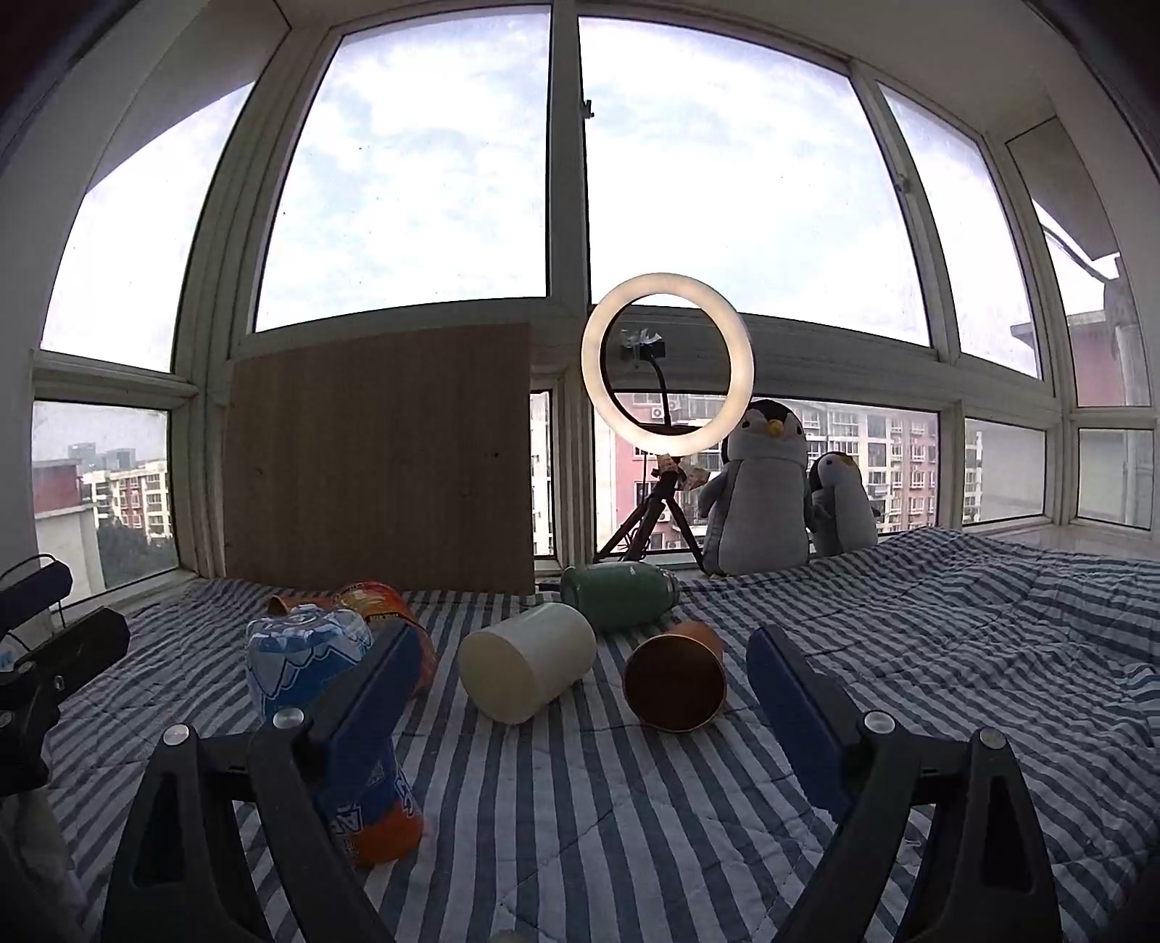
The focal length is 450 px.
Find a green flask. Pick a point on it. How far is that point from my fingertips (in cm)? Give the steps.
Where the fingertips would meet: pixel (584, 626), depth ≈ 12.9 cm
Green flask: pixel (622, 594), depth ≈ 45.4 cm
Ahead = object depth - fingertip depth = 45.4 - 12.9 = 32.5 cm
Right of the fingertips ≈ 4.2 cm
Down from the fingertips ≈ 5.7 cm
Distance = sqrt(ahead^2 + right^2 + down^2) = sqrt(32.5^2 + 4.2^2 + 5.7^2) = 33.3 cm
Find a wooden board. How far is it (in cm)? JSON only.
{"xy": [380, 456], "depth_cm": 61.3}
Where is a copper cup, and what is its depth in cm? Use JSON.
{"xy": [674, 682], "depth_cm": 30.4}
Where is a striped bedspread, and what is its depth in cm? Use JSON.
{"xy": [578, 823], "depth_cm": 19.0}
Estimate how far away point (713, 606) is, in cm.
51.9
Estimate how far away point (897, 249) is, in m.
0.758
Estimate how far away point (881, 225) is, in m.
0.748
